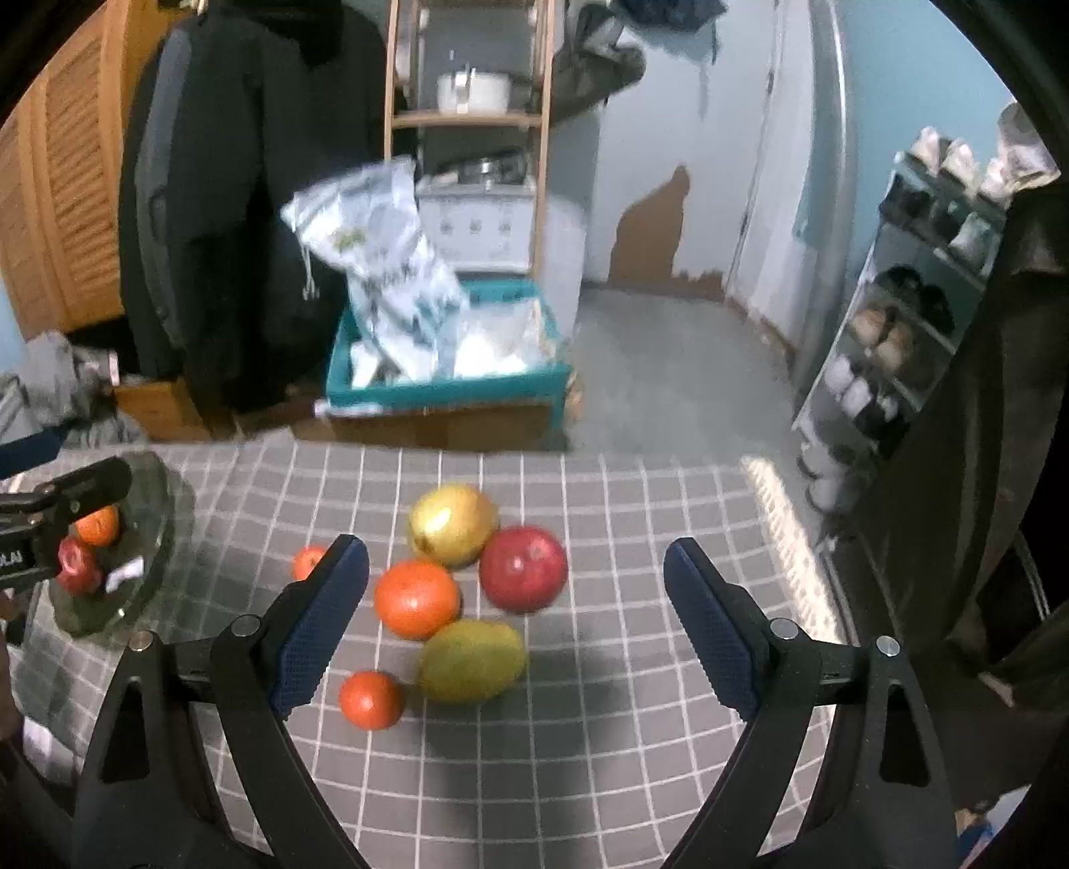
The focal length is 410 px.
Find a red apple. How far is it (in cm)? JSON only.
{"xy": [523, 569], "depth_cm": 29.2}
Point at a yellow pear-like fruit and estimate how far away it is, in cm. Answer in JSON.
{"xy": [453, 525], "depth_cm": 30.8}
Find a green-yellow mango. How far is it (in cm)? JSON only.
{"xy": [473, 660], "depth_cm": 23.9}
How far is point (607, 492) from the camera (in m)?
0.394
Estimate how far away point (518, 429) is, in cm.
63.7
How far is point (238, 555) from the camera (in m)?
0.309
